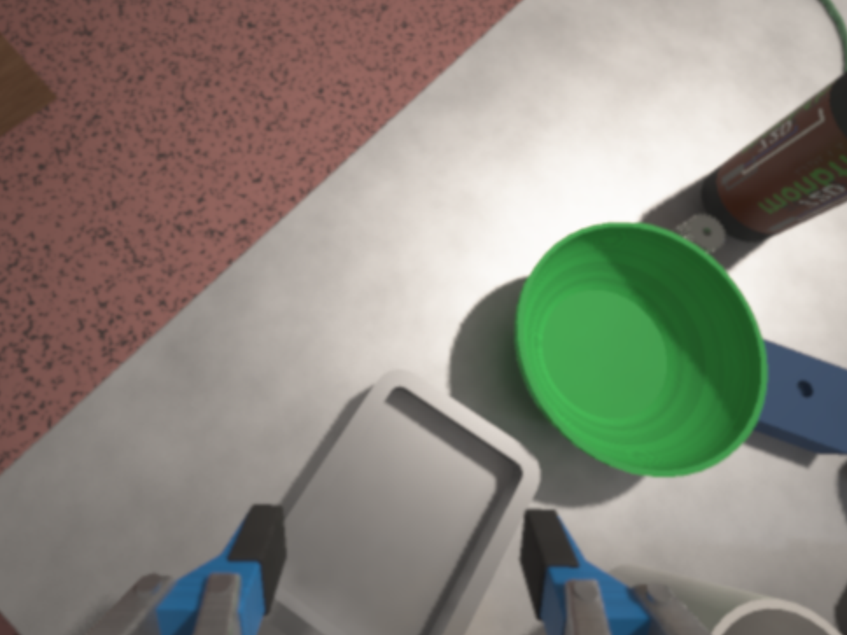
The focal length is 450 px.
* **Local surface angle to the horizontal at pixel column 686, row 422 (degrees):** 50
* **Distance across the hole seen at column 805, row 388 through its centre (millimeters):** 10
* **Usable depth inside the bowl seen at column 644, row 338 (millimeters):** 39
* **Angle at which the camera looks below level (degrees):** 73
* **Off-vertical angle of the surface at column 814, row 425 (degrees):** 90
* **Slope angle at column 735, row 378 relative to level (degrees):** 67
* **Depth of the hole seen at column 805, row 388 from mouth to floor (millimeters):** 5
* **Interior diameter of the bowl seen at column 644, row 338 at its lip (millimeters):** 130
